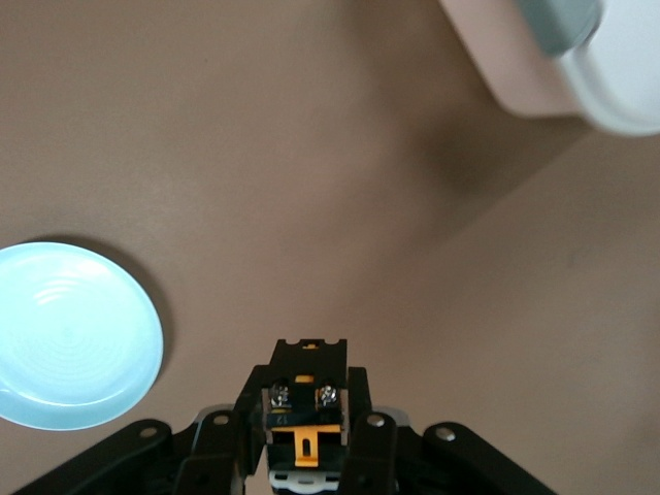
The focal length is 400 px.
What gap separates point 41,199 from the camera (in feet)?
1.147

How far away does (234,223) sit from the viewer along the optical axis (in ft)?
1.241

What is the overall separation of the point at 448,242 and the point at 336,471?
0.313 metres

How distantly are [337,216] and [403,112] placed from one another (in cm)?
11.6

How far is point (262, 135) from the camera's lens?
1.195ft

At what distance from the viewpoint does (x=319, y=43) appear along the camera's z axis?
1.161ft

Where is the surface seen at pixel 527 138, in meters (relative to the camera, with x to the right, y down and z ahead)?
(0.196, -0.114, 0.400)

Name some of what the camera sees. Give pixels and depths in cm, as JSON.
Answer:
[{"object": "orange switch", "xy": [306, 433], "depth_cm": 13.1}]

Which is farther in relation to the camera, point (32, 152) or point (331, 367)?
point (32, 152)

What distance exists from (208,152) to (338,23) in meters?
0.163

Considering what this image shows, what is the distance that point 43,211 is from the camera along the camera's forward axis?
352mm

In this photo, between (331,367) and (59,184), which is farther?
(59,184)

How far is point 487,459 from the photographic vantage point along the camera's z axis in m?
0.099

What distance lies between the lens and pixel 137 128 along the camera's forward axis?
348 mm

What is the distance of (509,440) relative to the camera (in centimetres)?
48.1

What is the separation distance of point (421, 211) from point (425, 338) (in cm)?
13.9

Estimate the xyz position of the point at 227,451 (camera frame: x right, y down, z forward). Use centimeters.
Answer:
(-2.6, 4.9, 9.7)
